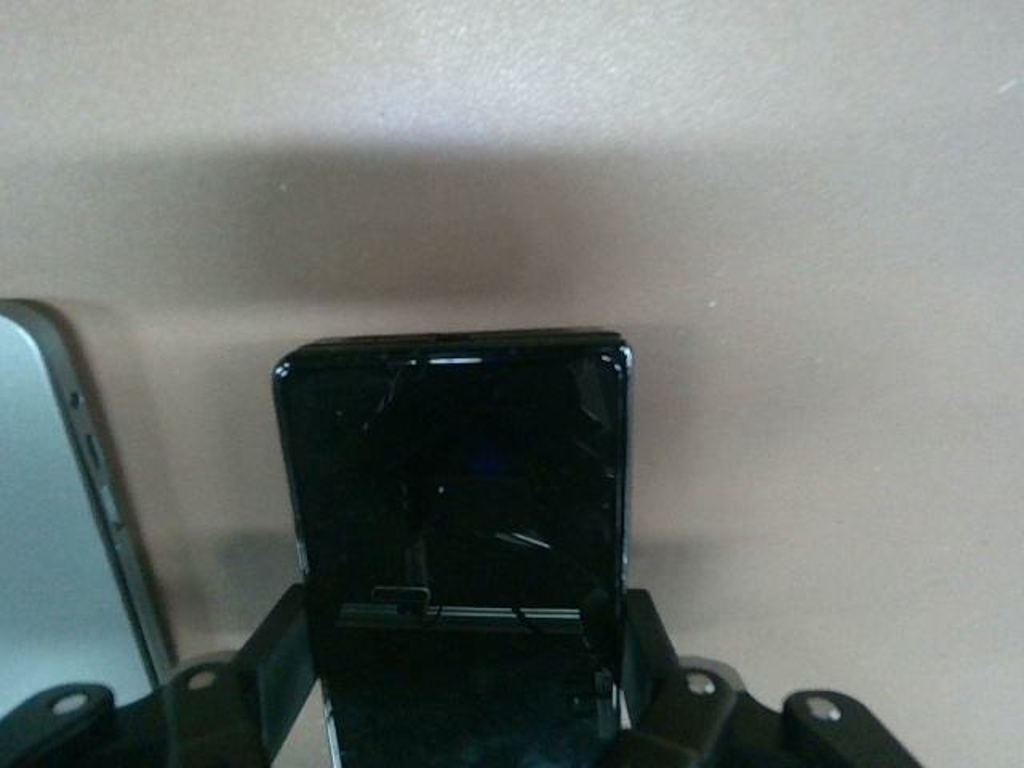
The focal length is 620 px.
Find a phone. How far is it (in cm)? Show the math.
Location: (456, 463)
Edges: (300, 549), (626, 549)
Apparent size = 626 − 300 = 326 px
True size ≈ 6.9 cm
Distance = focal length × true size / apparent size = 620 × 6.9 / 326 = 13.1 cm
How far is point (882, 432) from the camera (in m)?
0.142
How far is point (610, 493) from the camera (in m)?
0.127
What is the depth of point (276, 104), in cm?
11.5
